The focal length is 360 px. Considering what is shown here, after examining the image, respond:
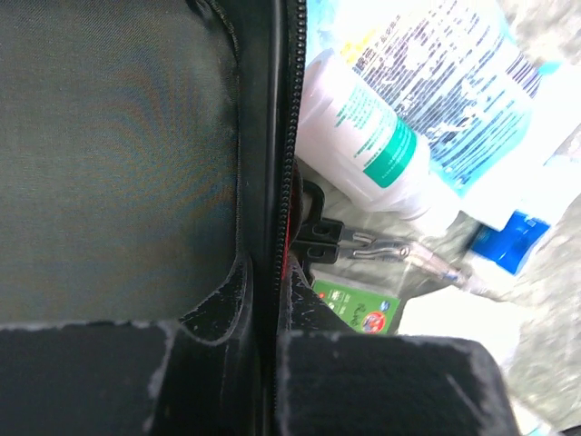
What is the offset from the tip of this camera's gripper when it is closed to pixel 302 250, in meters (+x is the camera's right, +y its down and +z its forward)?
(0.013, -0.002, 0.042)

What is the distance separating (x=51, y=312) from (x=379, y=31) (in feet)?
0.71

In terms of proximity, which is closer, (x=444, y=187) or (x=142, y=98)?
(x=142, y=98)

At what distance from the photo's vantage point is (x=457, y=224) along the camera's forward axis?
22.5 cm

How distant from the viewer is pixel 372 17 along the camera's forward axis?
175mm

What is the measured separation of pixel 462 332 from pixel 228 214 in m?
0.19

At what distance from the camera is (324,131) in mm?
149

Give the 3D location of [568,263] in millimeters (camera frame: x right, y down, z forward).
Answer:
(208, 32, 261)

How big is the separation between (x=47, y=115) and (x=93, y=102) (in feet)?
0.07

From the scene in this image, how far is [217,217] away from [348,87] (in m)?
0.09

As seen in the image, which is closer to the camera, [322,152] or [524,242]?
[322,152]

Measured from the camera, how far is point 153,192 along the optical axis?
172mm

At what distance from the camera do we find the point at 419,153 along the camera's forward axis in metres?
0.16

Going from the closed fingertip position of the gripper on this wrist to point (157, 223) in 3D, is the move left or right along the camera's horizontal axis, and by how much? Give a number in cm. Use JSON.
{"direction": "left", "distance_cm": 6.0}

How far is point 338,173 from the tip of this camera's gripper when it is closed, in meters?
0.05

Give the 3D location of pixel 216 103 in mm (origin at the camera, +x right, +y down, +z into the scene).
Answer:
(-33, -54, 162)

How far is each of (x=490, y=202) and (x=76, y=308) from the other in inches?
9.29

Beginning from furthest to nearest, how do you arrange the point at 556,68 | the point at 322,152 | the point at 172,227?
the point at 556,68 → the point at 172,227 → the point at 322,152

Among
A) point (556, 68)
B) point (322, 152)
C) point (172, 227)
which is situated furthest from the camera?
point (556, 68)

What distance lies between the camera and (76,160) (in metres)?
0.16

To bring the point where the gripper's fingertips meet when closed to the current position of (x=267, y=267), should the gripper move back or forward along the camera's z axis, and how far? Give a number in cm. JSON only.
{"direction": "back", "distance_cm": 2.9}

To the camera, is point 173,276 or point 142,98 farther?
point 173,276

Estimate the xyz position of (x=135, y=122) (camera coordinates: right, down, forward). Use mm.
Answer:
(-70, -45, 161)

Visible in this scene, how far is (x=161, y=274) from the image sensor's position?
18.4 cm

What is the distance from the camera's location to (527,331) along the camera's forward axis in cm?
27.0

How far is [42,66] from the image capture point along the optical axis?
5.77 inches

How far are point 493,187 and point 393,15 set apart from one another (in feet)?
0.36
